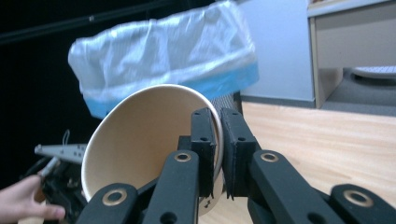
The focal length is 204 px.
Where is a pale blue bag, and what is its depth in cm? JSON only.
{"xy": [163, 56], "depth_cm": 19.8}
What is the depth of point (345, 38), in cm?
120.3
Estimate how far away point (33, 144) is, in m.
1.07
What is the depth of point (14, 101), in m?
1.00
